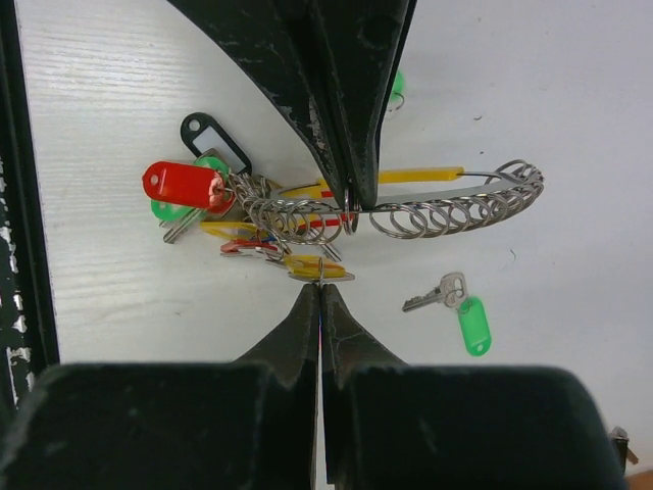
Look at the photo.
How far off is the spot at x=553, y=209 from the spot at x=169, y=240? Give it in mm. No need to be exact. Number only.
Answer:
278
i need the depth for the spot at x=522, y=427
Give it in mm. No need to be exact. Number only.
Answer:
30
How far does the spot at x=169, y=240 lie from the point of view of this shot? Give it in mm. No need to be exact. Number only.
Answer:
228
